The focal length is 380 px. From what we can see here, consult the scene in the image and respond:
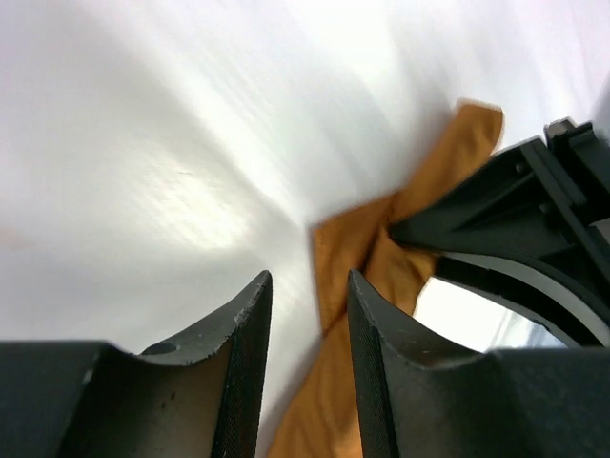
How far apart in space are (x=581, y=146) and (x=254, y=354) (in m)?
0.16

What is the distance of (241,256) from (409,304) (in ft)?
0.33

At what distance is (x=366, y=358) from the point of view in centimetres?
9.1

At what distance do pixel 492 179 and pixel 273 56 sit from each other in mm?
122

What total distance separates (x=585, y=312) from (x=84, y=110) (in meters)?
0.19

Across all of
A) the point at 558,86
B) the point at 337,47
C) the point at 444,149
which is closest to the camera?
the point at 337,47

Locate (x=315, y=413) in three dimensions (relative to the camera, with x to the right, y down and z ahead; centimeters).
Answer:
(0.3, 9.3, 18.9)

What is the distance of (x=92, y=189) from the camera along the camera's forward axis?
13.3 cm

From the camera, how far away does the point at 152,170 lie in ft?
0.47

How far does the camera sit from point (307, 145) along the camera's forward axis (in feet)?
0.62

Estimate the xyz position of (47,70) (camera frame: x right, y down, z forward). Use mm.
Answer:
(-88, -53, 123)

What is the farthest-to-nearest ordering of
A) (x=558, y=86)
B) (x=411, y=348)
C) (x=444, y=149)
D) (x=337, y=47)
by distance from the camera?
(x=558, y=86) → (x=444, y=149) → (x=337, y=47) → (x=411, y=348)

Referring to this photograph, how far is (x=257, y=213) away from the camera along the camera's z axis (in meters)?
0.17

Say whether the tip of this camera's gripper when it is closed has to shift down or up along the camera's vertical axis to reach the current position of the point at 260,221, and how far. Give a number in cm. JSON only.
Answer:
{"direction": "up", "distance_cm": 2.3}

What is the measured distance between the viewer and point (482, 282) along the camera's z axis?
0.654 feet

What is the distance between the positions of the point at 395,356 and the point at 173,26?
0.15 metres

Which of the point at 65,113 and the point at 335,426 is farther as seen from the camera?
the point at 335,426

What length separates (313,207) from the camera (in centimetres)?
19.3

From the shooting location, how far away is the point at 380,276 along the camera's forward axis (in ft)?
0.68

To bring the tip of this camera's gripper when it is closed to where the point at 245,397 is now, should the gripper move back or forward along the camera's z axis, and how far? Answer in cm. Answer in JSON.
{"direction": "back", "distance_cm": 6.6}

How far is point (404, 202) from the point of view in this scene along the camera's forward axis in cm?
22.4

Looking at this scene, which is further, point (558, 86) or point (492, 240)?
point (558, 86)

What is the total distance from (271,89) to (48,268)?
0.383ft

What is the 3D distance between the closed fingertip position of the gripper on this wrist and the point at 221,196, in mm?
52

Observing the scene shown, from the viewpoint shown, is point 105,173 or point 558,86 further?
point 558,86

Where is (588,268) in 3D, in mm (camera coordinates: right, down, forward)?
(103, 14, 136)

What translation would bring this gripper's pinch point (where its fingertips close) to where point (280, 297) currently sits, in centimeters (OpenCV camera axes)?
(-1.3, 1.4, 3.4)
